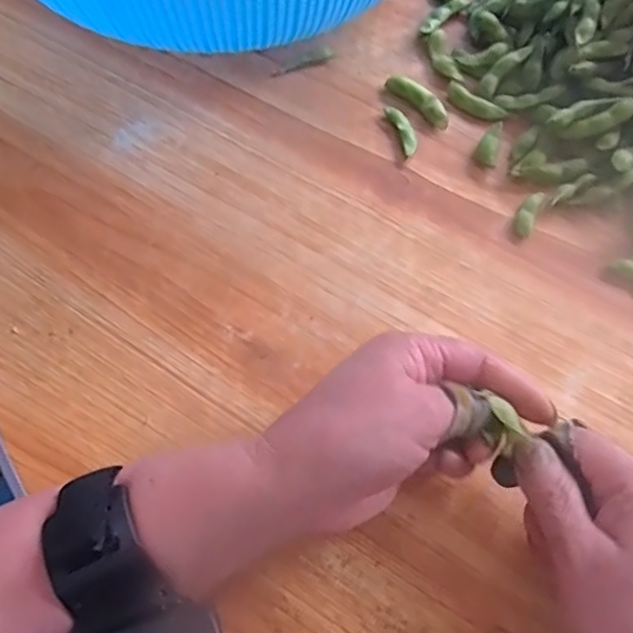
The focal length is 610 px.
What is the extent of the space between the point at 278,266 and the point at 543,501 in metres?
0.20

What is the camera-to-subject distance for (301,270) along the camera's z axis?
0.37 meters

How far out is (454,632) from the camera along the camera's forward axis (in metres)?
0.29

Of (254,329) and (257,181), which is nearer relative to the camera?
(254,329)

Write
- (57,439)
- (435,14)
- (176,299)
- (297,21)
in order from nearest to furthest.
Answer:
(57,439), (176,299), (297,21), (435,14)

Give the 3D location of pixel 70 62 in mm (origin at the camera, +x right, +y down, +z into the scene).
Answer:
(-173, -178, 431)

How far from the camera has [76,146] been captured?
402 millimetres

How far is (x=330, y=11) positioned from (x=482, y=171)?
0.14m

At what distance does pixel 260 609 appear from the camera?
28.8cm

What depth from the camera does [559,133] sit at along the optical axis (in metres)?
0.40

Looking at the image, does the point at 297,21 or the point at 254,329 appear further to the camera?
the point at 297,21

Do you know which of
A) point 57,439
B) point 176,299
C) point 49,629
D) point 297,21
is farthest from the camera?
point 297,21

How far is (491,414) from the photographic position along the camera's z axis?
28.2 centimetres

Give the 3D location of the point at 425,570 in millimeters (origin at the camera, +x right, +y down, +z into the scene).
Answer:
(53, 124, 300)

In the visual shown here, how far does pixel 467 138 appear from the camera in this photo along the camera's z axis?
1.378 feet

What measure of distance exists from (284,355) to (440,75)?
0.24 m

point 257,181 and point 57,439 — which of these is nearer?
point 57,439

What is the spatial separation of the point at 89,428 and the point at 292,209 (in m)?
0.18

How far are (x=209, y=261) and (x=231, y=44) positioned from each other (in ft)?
0.50

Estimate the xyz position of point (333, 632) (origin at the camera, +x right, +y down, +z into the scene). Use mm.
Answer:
(8, 147, 286)

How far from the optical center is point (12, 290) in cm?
36.0

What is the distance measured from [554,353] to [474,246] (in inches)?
3.18

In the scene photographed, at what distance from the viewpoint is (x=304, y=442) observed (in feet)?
0.81
